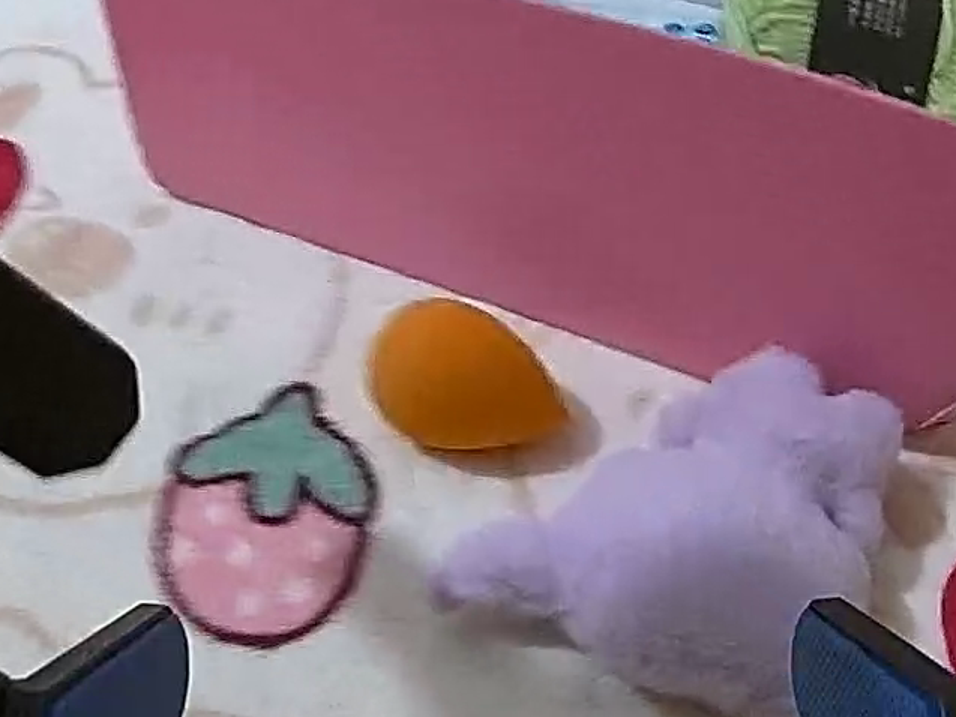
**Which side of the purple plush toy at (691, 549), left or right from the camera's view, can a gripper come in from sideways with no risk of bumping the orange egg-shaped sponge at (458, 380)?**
right

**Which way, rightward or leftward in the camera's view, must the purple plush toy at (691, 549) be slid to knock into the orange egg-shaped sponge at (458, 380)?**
leftward

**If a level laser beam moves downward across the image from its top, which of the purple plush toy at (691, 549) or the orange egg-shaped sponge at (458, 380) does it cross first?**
the orange egg-shaped sponge

